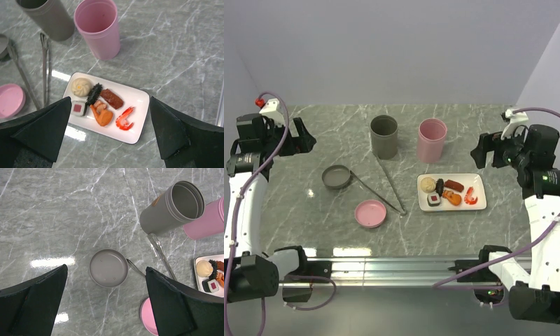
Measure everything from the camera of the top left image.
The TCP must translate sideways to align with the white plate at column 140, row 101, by 8.1 centimetres right.
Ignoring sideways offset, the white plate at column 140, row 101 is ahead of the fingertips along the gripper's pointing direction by 13.6 centimetres.
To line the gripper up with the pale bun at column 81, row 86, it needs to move 9.2 centimetres left.
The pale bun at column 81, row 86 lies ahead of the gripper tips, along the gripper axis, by 16.6 centimetres.
